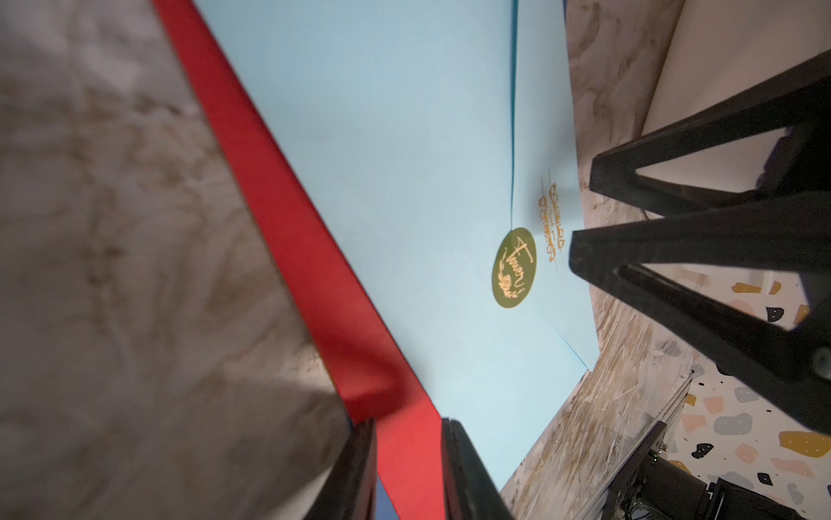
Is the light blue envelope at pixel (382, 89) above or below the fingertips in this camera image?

above

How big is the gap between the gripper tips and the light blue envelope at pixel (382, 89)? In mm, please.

96 millimeters

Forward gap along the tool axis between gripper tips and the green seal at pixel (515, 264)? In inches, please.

2.0 inches

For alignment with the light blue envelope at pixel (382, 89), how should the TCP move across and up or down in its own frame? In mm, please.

left by 7 millimeters, up by 93 millimeters

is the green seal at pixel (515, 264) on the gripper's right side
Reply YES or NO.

YES

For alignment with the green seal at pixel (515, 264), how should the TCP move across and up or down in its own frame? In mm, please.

right by 45 millimeters, up by 32 millimeters

